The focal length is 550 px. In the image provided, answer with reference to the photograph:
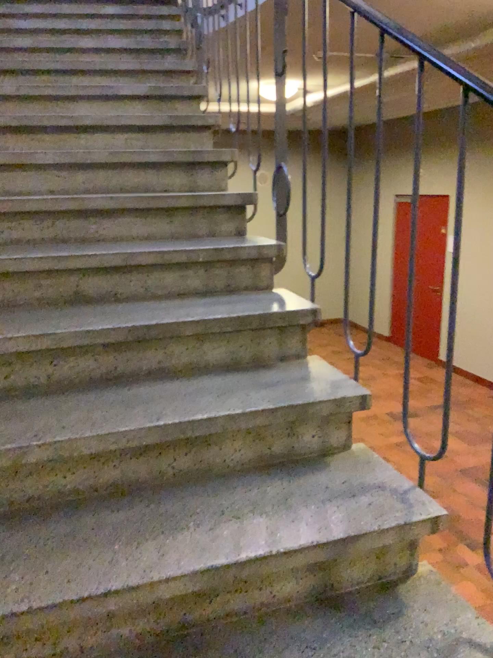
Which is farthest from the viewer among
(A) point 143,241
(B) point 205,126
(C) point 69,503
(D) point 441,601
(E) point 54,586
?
(B) point 205,126

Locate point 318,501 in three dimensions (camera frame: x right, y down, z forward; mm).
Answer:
(164, 402, 1230)

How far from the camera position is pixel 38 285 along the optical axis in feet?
5.68

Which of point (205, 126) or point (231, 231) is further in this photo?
point (205, 126)

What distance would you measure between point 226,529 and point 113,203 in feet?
4.29

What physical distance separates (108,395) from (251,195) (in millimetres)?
1043

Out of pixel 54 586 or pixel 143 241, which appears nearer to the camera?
pixel 54 586

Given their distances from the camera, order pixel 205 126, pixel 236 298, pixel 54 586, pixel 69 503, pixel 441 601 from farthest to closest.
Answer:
pixel 205 126 > pixel 236 298 > pixel 69 503 > pixel 441 601 > pixel 54 586

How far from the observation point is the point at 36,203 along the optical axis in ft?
6.64

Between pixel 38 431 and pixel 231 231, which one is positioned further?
pixel 231 231

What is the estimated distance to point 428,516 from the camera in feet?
3.90

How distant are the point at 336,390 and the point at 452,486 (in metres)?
3.38

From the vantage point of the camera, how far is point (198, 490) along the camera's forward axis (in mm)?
1296

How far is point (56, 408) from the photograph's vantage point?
1356 mm

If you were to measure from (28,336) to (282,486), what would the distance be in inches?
29.9

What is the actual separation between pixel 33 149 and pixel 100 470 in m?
1.51

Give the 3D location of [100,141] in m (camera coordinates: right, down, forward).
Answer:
(-0.62, -0.77, 2.34)

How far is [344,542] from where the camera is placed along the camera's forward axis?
3.70ft

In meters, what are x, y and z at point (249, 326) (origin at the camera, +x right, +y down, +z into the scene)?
(0.01, 0.01, 1.62)

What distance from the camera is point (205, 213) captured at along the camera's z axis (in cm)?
210

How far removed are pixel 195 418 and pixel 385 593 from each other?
22.2 inches

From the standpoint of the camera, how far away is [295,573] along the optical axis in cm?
116

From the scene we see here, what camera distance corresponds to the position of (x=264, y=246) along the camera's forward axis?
1876 mm
